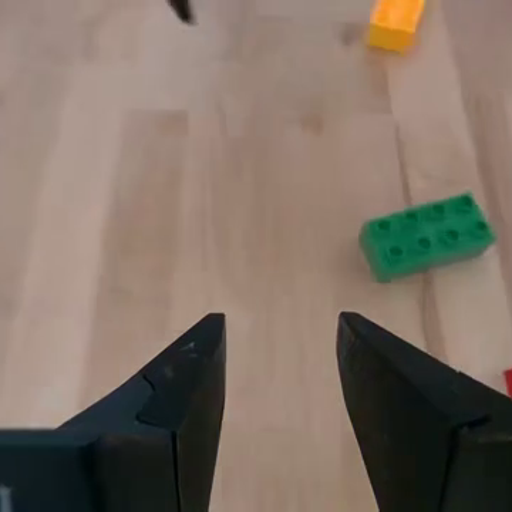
- What's the left-right separation from the fingertips to the green block, in cm?
= right by 9.2
- Tell me the distance from the camera to the green block. In cm, please.
= 24.9
